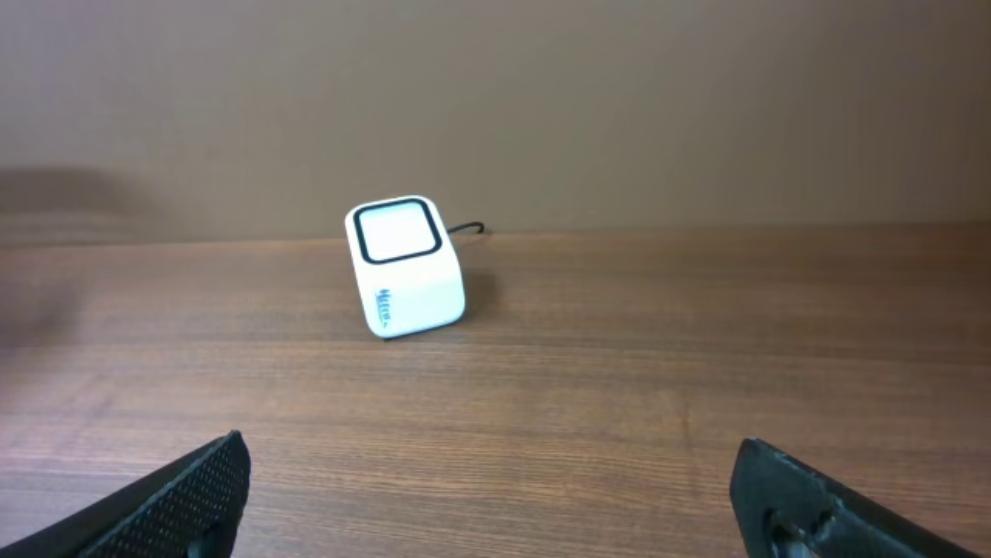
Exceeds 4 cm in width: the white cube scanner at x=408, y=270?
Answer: yes
